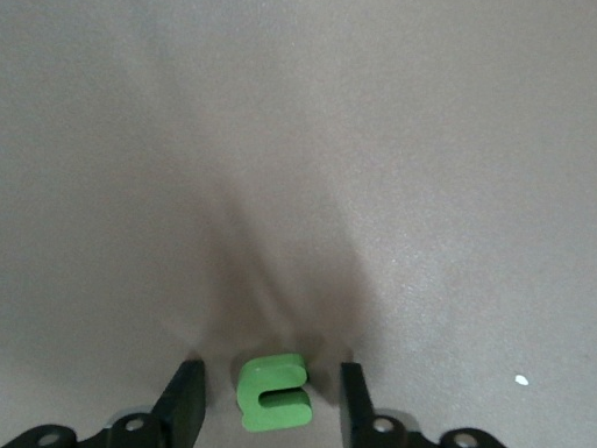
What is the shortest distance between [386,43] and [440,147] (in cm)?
3.5

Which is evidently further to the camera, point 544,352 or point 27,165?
point 544,352

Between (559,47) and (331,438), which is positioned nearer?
(559,47)

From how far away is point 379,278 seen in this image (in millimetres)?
148

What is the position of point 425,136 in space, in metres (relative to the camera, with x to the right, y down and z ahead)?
(0.039, -0.027, 0.140)

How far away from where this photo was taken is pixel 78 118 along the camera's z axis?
13.4 cm

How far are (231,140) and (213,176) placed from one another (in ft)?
0.040

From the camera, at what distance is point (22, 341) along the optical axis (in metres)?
0.145

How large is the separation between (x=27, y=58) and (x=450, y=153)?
12.9 centimetres

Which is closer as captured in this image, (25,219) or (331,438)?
(25,219)

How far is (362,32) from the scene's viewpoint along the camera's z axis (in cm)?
13.4

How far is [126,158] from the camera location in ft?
0.448

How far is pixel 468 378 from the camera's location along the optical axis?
157 mm

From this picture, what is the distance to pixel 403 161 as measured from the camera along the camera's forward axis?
0.462 feet

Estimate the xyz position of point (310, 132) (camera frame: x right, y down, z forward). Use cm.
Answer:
(0.4, -2.8, 13.8)

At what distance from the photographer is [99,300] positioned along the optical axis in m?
0.144

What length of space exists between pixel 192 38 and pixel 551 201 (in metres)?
0.123

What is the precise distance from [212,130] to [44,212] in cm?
5.7

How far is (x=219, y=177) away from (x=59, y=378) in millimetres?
86

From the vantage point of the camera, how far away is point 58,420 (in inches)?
5.90

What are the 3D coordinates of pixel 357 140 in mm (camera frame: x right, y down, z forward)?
(18, -26, 139)
